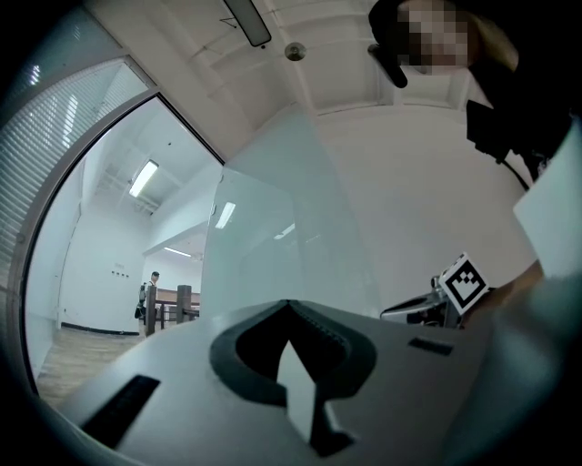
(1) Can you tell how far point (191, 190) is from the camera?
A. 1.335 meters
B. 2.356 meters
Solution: B. 2.356 meters
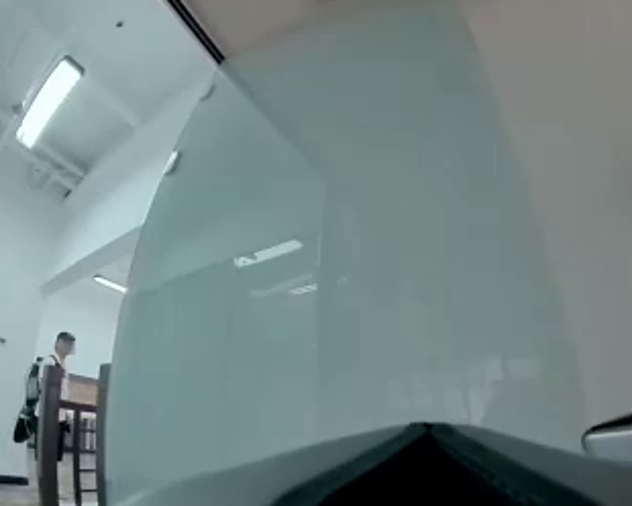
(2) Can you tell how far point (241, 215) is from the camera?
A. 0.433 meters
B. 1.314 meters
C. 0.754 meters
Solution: C. 0.754 meters
